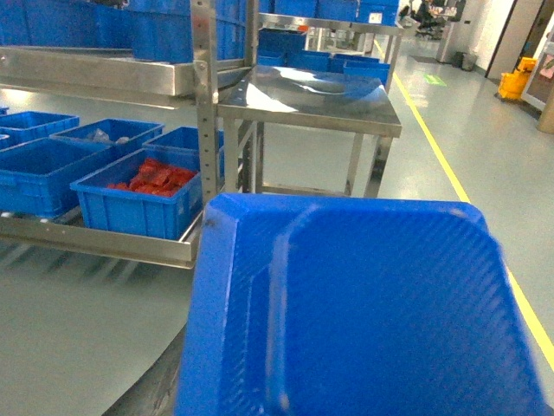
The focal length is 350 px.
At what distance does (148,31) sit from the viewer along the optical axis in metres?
1.246

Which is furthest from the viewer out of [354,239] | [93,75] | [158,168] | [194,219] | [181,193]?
[158,168]

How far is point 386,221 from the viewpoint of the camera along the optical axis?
7.6cm

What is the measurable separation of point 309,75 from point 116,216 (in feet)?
3.050

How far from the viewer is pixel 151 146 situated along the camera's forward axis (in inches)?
60.25

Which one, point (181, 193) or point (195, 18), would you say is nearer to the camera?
point (195, 18)

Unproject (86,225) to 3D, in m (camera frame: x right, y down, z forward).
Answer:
(-0.668, 0.030, 1.172)

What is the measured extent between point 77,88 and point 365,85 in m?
1.007

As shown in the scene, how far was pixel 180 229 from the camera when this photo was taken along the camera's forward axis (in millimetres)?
1185

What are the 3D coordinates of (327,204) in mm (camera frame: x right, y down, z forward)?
(9, -3, 77)

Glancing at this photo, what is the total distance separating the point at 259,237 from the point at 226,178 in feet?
3.653

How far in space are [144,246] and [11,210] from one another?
504 mm

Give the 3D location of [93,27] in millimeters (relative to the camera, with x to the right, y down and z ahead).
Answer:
(-710, -703, 1289)

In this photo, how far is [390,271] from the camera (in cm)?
7.5

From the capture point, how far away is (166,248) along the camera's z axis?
45.48 inches

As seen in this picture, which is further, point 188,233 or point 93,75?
point 188,233

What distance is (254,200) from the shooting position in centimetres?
9.1

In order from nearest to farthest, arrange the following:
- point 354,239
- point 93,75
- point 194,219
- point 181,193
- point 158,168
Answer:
point 354,239 → point 93,75 → point 181,193 → point 194,219 → point 158,168

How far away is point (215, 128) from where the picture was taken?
3.441 feet

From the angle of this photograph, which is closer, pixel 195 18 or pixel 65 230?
pixel 195 18

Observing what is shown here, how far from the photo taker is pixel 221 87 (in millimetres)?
1121

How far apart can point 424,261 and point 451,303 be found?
10 millimetres

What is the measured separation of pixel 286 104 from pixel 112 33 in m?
0.838
